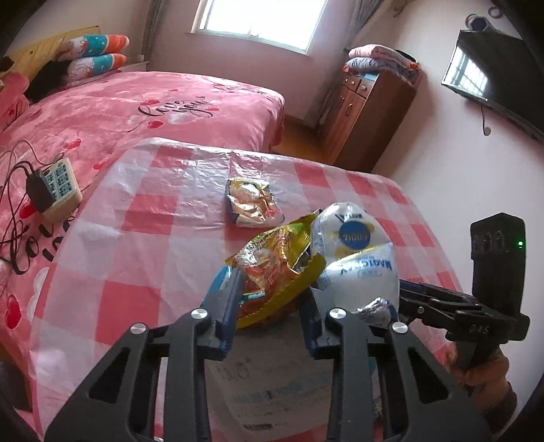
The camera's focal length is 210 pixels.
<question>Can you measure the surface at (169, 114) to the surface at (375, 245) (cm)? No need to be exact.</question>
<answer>~70 cm</answer>
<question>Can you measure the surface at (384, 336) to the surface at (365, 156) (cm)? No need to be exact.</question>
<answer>~155 cm</answer>
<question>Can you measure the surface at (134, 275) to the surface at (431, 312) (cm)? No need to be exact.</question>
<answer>~24 cm</answer>
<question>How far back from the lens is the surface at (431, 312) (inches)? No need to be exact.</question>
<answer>It's about 4 in away.</answer>
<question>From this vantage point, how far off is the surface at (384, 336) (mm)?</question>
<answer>About 66 mm from the camera.</answer>
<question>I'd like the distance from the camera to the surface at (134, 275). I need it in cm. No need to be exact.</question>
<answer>Its depth is about 15 cm.</answer>
